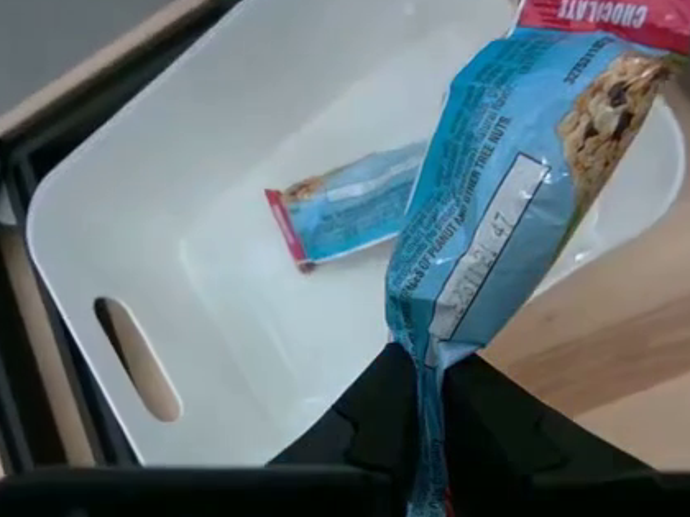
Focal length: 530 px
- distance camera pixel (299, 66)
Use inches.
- roughly 8.9 inches
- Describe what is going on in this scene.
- A gripper with black fingers holds a wrapped snack bar over a white plastic bin with a handle slot. Another wrapped bar lies inside the bin. The bin is on a light wooden surface, with a dark-edged object beside it on the left.
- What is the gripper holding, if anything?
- It is holding a snack bar in a blue and red wrapper.
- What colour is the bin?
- The bin is white.
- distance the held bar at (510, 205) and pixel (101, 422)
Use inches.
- roughly 9.8 inches
